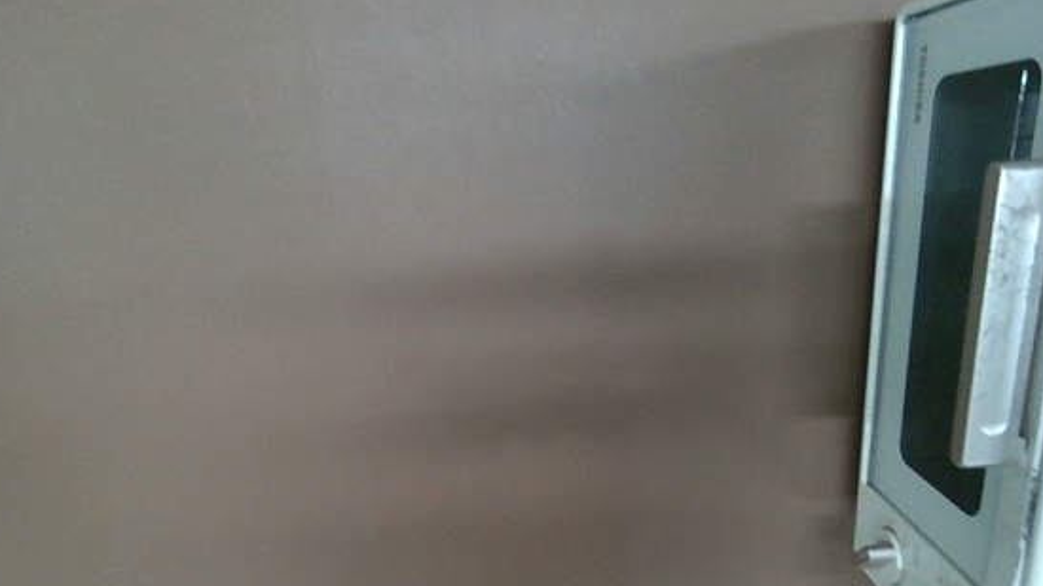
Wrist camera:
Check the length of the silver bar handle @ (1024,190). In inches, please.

5.3 in

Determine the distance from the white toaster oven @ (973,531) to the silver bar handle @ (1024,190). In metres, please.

0.181 m

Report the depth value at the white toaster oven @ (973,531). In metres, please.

0.379 m

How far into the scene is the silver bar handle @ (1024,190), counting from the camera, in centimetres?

29.4 cm

